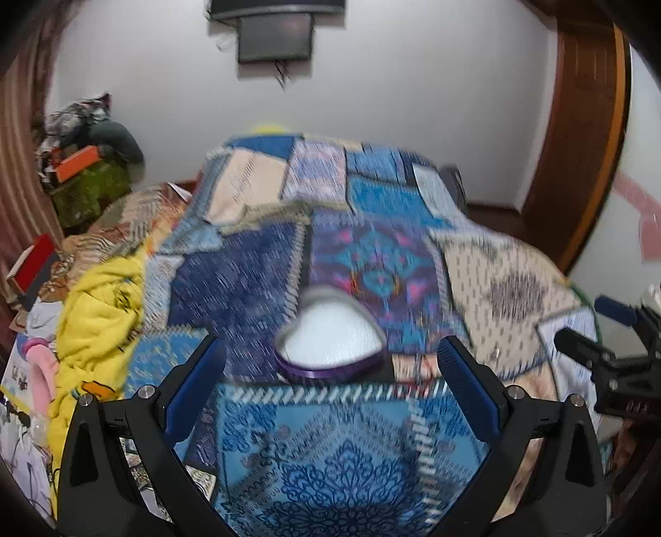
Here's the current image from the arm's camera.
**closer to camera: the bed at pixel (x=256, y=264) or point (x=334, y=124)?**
the bed at pixel (x=256, y=264)

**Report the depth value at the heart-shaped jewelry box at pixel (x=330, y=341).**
0.22 m

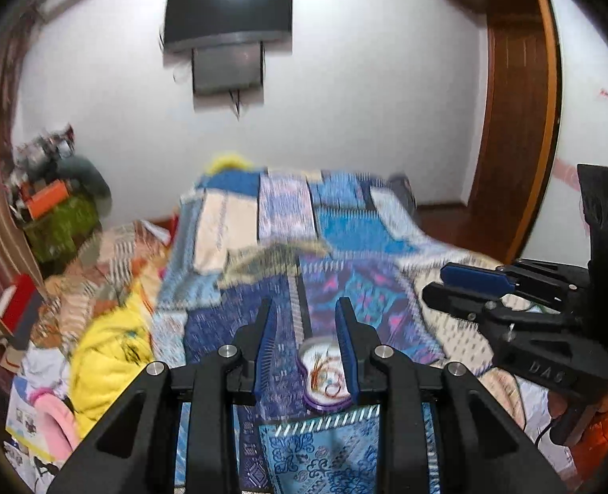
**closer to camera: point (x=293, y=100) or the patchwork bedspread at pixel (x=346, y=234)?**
the patchwork bedspread at pixel (x=346, y=234)

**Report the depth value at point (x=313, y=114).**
1.36 m

